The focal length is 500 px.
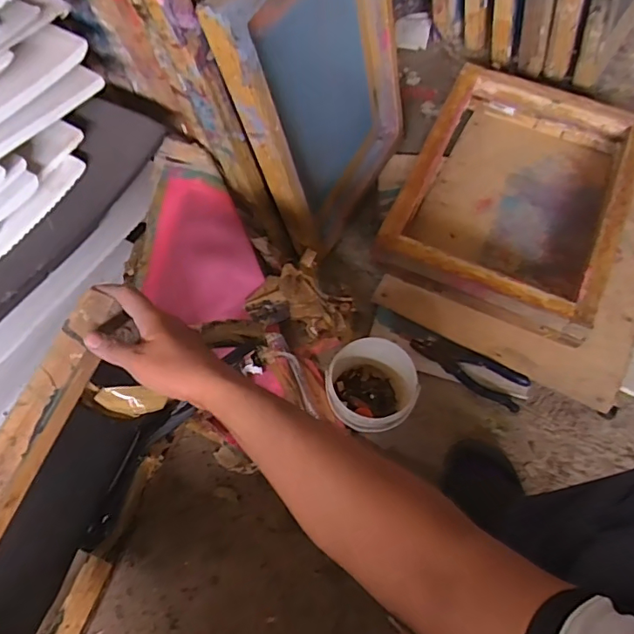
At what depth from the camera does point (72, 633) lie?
637 mm

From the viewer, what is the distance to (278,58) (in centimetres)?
68.0

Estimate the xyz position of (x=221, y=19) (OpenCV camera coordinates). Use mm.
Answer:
(-98, -305, 531)

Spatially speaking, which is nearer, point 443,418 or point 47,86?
point 47,86

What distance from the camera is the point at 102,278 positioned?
780 mm

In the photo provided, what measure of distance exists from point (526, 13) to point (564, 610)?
3.349ft

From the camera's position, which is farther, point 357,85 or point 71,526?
point 357,85

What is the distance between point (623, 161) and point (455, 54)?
0.427 meters

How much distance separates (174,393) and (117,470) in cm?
30.9

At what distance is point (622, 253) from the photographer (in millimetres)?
899

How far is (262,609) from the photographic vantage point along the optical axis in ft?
2.221

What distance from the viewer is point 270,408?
0.427 meters

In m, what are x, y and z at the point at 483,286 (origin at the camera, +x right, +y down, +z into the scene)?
(0.263, -0.047, 0.806)

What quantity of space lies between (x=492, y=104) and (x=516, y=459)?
649 millimetres

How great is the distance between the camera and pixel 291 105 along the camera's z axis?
73.5cm

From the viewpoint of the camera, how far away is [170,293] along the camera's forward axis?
2.646 feet

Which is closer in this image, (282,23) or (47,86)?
(47,86)

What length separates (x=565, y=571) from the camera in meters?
0.345

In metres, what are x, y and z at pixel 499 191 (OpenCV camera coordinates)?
(0.329, -0.226, 0.932)

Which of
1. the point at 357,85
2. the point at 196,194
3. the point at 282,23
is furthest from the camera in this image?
the point at 357,85

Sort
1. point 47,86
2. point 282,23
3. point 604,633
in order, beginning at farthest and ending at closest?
1. point 282,23
2. point 47,86
3. point 604,633

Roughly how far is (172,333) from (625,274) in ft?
2.585

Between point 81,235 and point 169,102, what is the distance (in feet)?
0.745
